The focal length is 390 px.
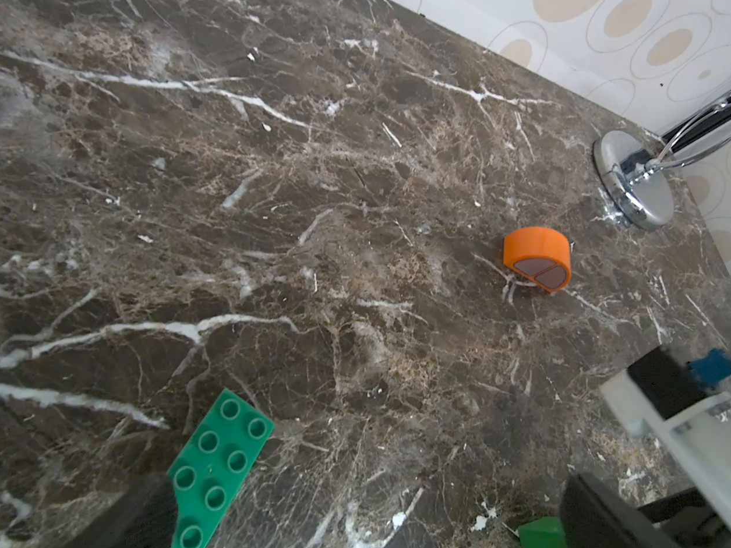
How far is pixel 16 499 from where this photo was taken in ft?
0.526

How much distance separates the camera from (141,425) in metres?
0.190

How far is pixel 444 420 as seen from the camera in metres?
0.272

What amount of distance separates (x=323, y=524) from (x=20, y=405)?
6.05 inches

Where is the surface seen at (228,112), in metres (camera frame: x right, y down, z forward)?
(-0.099, -0.109, 0.282)

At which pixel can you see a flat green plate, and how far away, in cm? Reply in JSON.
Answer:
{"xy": [219, 473], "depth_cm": 18.0}

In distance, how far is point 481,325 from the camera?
0.323 metres

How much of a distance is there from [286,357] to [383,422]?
7.4cm

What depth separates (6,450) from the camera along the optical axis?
164 mm

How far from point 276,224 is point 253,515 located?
0.530 ft

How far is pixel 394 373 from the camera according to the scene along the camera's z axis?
26.7 centimetres

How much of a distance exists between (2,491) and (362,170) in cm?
27.5

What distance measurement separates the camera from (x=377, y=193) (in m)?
0.323

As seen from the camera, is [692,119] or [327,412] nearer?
[327,412]

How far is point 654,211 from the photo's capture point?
1.730ft

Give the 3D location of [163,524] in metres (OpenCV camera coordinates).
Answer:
(-0.047, 0.054, 0.090)

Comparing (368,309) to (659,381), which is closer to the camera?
(659,381)

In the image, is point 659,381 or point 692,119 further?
point 692,119
